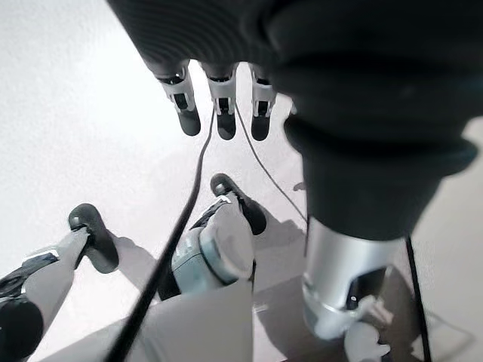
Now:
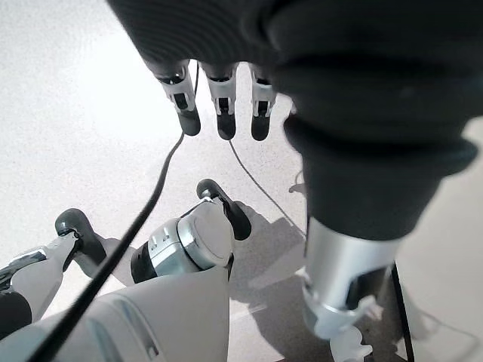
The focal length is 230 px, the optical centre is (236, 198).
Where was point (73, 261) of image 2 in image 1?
[85, 256]
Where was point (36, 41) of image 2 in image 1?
[50, 34]
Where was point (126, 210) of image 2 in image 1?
[139, 204]
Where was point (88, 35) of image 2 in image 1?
[102, 27]
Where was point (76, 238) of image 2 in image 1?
[88, 234]
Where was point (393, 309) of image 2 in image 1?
[411, 309]
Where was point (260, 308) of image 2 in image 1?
[273, 305]
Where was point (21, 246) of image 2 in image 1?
[37, 241]
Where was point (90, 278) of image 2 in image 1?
[102, 275]
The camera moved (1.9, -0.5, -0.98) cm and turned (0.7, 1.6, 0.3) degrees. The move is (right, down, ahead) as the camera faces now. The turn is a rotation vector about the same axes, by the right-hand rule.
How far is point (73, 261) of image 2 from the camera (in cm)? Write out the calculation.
In image 1: (85, 256)
Lens distortion: small
With the camera's turn undone = (85, 256) rotated by (-0.7, -1.6, -0.3) degrees = (75, 261)
Parallax in x = 75 - 73 = 2 px, too small to triangulate
Depth ≈ 66.6 cm
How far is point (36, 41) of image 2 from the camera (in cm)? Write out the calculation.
In image 1: (50, 34)
Lens distortion: too large to triangulate
Depth ≈ 59.6 cm
